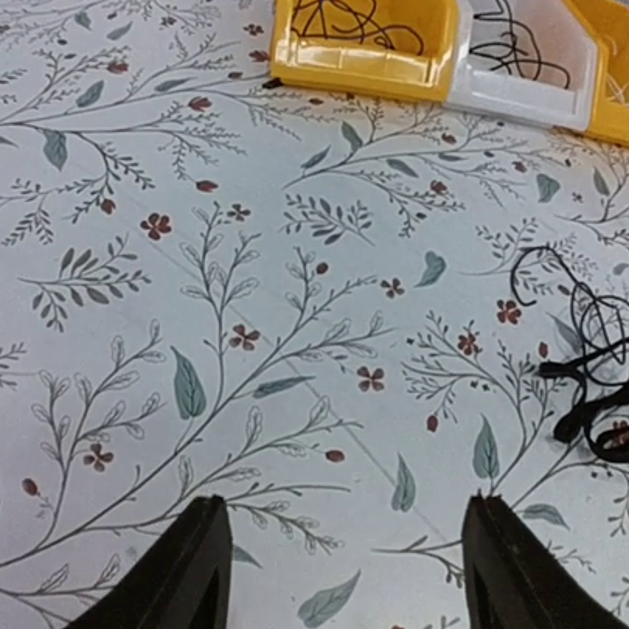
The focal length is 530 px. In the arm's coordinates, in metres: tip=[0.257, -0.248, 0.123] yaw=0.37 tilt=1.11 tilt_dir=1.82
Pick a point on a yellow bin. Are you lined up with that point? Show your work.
Yellow bin: pixel (367, 11)
Where the gripper would land if it went straight down: (274, 559)
Error right in the image ≈ 0.041 m
Error up in the image ≈ 0.411 m
Image right, in the arm's axes = (cos(yaw), sin(yaw)) = (cos(0.37), sin(0.37)) = (0.932, 0.362)
Image up, in the arm's axes = (-sin(yaw), cos(yaw)) = (-0.362, 0.932)
Move = error right · image right + error up · image up = 0.041 · (0.932, 0.362) + 0.411 · (-0.362, 0.932) = (-0.111, 0.398) m
Goal = tip + move = (0.257, -0.248) + (-0.111, 0.398) = (0.146, 0.150) m
Length of the move = √((-0.111)² + 0.398²) = 0.413 m
Lined up (within 0.02 m)? 0.413 ≥ 0.02, so no
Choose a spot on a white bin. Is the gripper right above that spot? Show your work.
White bin: pixel (528, 90)
Where the gripper would land if it went straight down: (274, 559)
Error right in the image ≈ 0.153 m
Error up in the image ≈ 0.295 m
Image right, in the arm's axes = (cos(yaw), sin(yaw)) = (cos(0.37), sin(0.37)) = (0.932, 0.362)
Image up, in the arm's axes = (-sin(yaw), cos(yaw)) = (-0.362, 0.932)
Move = error right · image right + error up · image up = 0.153 · (0.932, 0.362) + 0.295 · (-0.362, 0.932) = (0.036, 0.330) m
Goal = tip + move = (0.257, -0.248) + (0.036, 0.330) = (0.293, 0.082) m
Length of the move = √(0.036² + 0.330²) = 0.332 m
Lined up (within 0.02 m)? 0.332 ≥ 0.02, so no
